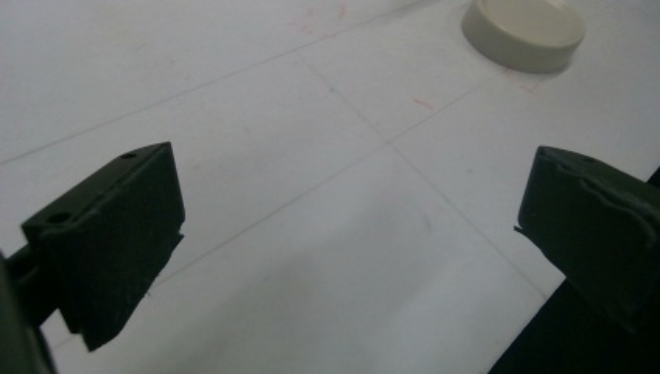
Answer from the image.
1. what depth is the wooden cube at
Not found
2. what is distance of the spot at pixel (291,200) to the camera
Approximately 6.5 inches
3. What's the range from the camera to the lid?
Approximately 9.1 inches
